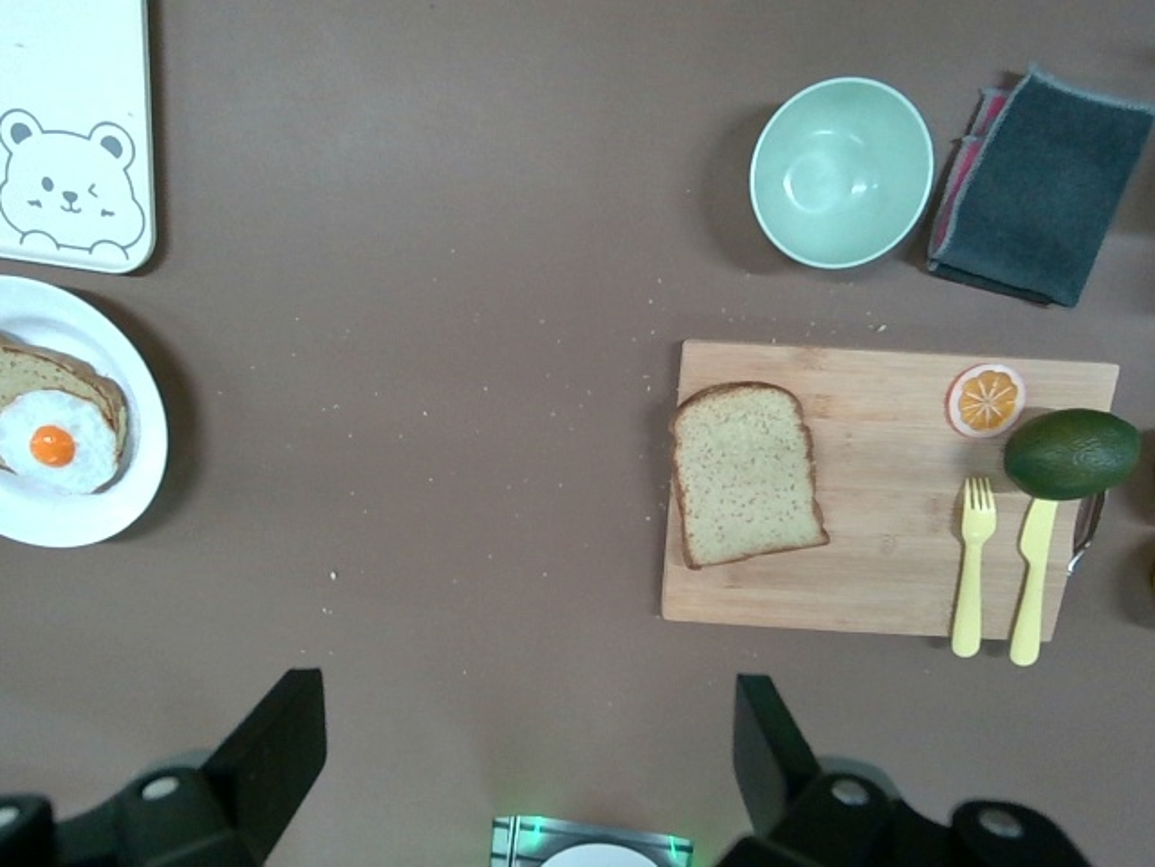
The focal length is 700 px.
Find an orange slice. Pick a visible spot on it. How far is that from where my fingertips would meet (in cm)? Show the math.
Where the fingertips would meet: pixel (536, 691), depth ≈ 16.4 cm
Orange slice: pixel (988, 392), depth ≈ 52.6 cm
Ahead = object depth - fingertip depth = 52.6 - 16.4 = 36.2 cm
Right of the fingertips ≈ 31.9 cm
Down from the fingertips ≈ -9.3 cm
Total distance = √(ahead² + right² + down²) = √(36.2² + 31.9² + (-9.3)²) = 49.1 cm
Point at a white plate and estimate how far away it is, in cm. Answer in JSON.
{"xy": [46, 316], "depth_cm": 55.2}
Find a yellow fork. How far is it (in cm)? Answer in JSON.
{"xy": [980, 519], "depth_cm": 54.5}
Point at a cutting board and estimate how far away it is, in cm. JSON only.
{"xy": [892, 461], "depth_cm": 54.8}
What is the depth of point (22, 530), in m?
0.601
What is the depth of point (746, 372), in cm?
53.8
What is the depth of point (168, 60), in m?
0.514
